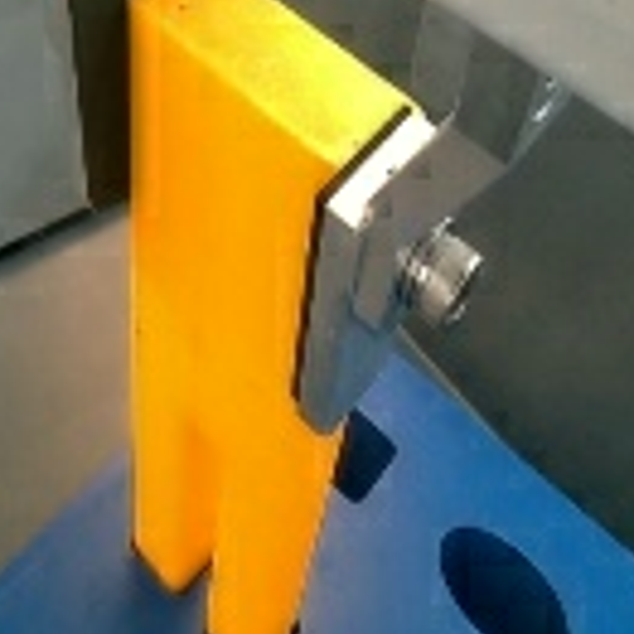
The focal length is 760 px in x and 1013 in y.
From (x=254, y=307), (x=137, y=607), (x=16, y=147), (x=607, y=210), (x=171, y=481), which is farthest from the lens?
(x=16, y=147)

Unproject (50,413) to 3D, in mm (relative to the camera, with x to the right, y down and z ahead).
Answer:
(-118, 32, 320)

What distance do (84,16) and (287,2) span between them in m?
0.31

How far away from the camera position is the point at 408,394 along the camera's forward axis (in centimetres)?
30.1

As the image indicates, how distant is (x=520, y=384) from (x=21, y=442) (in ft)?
0.73

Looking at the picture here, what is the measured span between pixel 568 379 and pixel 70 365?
22.0 centimetres

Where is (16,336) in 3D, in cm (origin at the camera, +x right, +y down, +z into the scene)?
(-14.1, 0.6, 33.9)

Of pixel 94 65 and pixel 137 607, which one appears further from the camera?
pixel 137 607

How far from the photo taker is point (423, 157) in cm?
11.1

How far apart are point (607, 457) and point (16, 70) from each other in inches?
12.16

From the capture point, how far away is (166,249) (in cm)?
15.4

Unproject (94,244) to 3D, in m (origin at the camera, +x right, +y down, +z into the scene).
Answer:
(-0.115, -0.029, 0.384)

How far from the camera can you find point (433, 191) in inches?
4.40

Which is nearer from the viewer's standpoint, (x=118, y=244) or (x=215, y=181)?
(x=215, y=181)

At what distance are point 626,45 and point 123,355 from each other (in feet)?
0.98

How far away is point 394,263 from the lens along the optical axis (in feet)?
0.38

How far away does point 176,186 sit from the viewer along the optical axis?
14.3 cm

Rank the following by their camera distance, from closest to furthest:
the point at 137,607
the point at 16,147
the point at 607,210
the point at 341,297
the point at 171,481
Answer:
the point at 341,297 < the point at 171,481 < the point at 137,607 < the point at 607,210 < the point at 16,147

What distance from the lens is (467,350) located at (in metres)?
0.37

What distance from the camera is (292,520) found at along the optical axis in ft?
0.58

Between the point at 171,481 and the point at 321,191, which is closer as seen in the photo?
the point at 321,191

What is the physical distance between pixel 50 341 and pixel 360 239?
267 millimetres

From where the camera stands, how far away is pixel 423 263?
0.369 ft
